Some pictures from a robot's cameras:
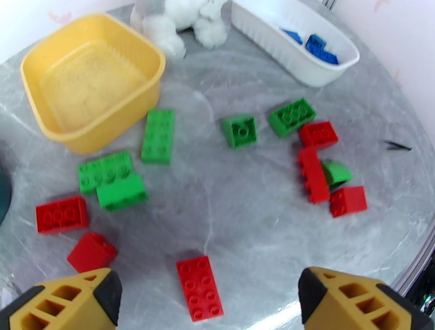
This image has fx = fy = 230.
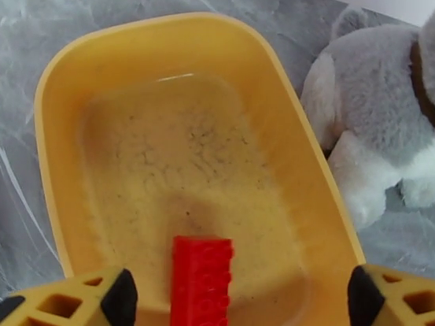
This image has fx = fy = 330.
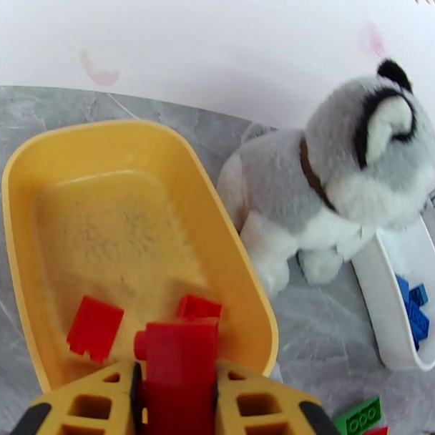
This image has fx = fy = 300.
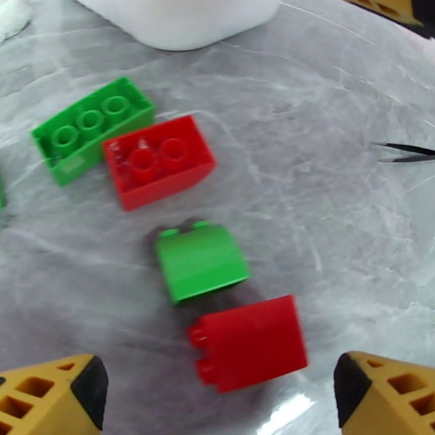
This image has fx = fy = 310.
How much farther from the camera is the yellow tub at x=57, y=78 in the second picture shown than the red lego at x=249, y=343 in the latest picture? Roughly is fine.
8cm

